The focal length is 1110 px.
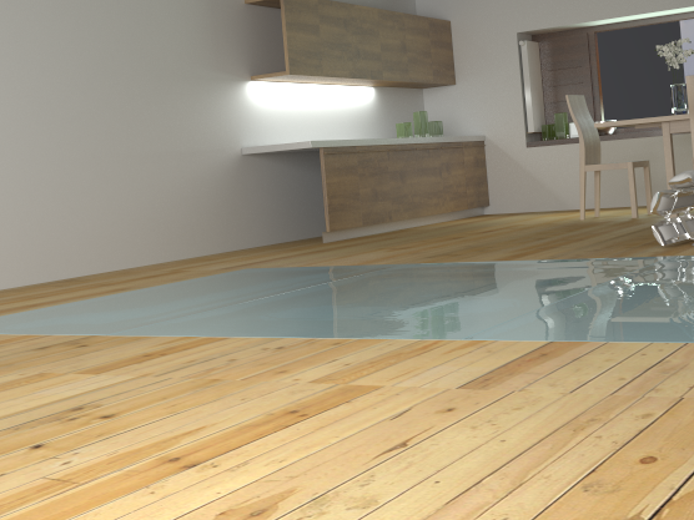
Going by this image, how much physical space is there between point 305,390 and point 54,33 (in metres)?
4.93

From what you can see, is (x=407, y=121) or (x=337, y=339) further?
(x=407, y=121)

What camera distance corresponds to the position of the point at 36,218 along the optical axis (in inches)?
270

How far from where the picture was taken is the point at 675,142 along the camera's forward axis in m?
10.2

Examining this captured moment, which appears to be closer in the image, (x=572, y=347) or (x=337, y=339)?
(x=572, y=347)

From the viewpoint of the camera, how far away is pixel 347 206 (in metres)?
8.86

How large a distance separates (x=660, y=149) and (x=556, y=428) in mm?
8612

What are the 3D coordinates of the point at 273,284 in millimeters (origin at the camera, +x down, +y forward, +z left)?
(123, 5549, 366)

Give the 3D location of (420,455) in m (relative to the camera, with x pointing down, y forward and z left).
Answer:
(0.35, 2.06, -0.13)

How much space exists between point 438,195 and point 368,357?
23.6ft

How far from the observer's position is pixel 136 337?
13.1ft

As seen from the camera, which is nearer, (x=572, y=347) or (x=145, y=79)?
(x=572, y=347)

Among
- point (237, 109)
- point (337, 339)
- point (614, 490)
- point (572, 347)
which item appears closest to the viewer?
point (614, 490)

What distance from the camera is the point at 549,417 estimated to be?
7.52 ft

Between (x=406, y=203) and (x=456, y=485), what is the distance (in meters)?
7.91

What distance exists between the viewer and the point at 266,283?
5648 millimetres

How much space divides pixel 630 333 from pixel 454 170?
7.43m

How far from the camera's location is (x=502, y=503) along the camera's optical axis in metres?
1.75

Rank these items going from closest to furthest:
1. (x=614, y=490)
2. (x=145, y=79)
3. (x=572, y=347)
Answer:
(x=614, y=490) < (x=572, y=347) < (x=145, y=79)

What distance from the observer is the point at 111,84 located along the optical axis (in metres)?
7.45

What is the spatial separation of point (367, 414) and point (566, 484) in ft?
2.26

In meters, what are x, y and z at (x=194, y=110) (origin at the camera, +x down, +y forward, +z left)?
(-1.12, 8.21, 1.15)

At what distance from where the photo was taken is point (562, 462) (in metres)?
1.95
